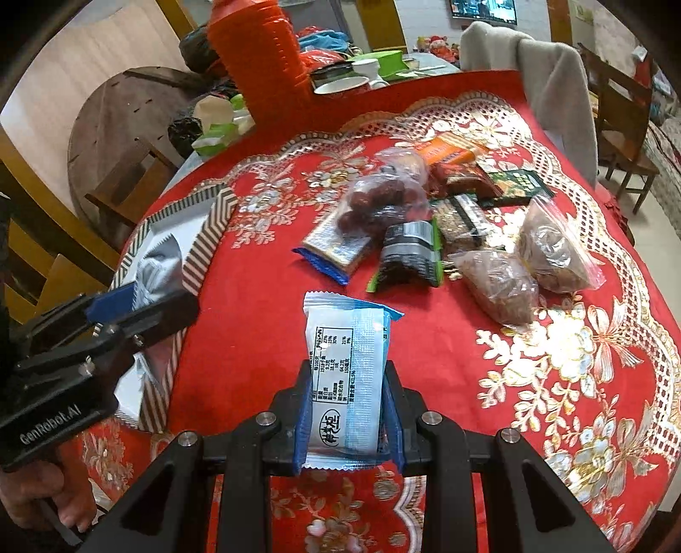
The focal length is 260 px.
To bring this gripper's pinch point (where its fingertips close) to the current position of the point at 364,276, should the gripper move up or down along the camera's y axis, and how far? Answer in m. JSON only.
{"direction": "up", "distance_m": 0.057}

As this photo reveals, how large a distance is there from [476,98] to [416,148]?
18.3 cm

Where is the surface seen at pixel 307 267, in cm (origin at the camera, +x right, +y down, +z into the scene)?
(-3.4, -3.1, 24.8)

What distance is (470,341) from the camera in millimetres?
175

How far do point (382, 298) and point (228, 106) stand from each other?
47.9 centimetres

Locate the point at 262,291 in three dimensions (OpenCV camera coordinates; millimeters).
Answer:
(-79, -9, 250)

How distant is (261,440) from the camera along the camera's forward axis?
0.224 feet

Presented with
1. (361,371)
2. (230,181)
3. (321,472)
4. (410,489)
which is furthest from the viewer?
(230,181)

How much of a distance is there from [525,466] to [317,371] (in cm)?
8.8

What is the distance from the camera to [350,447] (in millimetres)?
98

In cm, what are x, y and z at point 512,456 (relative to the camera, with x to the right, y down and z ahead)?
(5.0, 4.6, 5.5)

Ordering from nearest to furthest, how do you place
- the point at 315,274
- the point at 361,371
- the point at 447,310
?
the point at 361,371, the point at 447,310, the point at 315,274

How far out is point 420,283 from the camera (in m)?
0.21

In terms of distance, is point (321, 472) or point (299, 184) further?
point (299, 184)

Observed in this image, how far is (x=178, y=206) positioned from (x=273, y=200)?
0.19 metres

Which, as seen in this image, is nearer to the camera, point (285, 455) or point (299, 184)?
point (285, 455)

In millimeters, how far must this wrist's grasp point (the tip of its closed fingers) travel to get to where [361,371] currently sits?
26

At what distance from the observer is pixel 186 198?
0.35 meters

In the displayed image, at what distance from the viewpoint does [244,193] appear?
35.5 centimetres

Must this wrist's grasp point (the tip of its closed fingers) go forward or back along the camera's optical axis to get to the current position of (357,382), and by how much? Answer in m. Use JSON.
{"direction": "back", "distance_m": 0.025}

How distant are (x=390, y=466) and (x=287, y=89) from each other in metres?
0.50

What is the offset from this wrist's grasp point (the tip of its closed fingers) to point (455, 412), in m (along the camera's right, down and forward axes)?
(0.075, 0.040, 0.025)

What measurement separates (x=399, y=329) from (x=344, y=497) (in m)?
0.13

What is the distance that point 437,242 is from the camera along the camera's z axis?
0.19 m

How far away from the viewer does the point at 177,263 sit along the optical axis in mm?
104

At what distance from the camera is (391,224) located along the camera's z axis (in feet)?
0.67

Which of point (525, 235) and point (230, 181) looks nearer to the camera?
point (525, 235)
